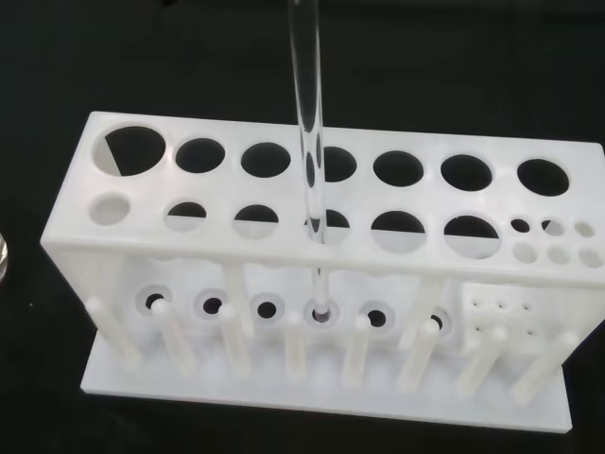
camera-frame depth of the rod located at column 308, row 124 Around 19.3cm
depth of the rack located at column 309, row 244 Around 22.2cm
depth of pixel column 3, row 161 Around 35.8cm
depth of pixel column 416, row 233 Around 32.4cm
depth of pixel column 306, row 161 Around 20.7cm
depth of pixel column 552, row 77 Around 39.9cm
